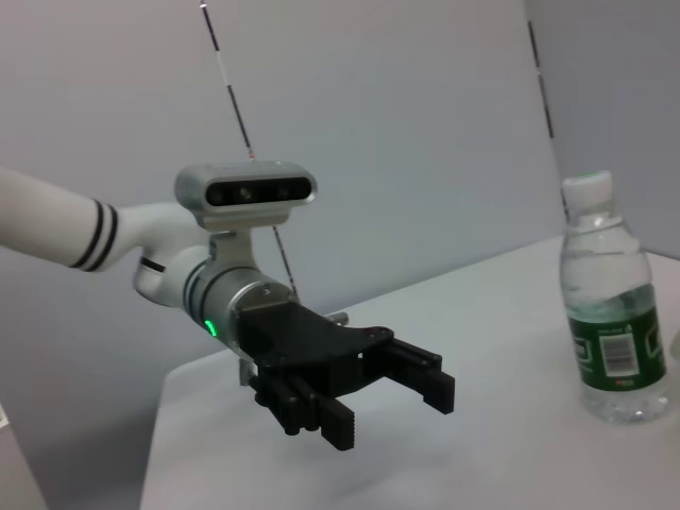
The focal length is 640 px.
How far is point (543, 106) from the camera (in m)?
0.893
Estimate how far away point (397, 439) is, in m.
0.531
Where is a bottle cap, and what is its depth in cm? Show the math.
Pixel: (591, 190)
Opposite edges: (585, 175), (592, 206)
Size in pixels = √((592 - 585)² + (206 - 175)²) = 32 px
Real size ≈ 2.1 cm
Depth = focal length · real size / size in pixels = 640 · 2.1 / 32 = 42.0 cm
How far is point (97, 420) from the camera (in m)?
0.870
